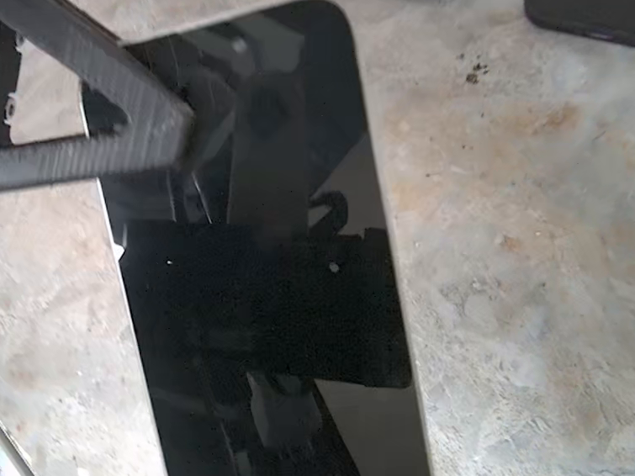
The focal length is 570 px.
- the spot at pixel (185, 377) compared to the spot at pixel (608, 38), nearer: spot at pixel (185, 377)
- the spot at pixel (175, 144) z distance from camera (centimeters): 13
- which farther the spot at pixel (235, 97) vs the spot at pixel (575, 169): spot at pixel (575, 169)
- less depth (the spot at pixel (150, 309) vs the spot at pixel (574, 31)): spot at pixel (150, 309)
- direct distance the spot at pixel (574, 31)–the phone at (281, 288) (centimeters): 23
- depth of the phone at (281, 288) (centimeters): 15
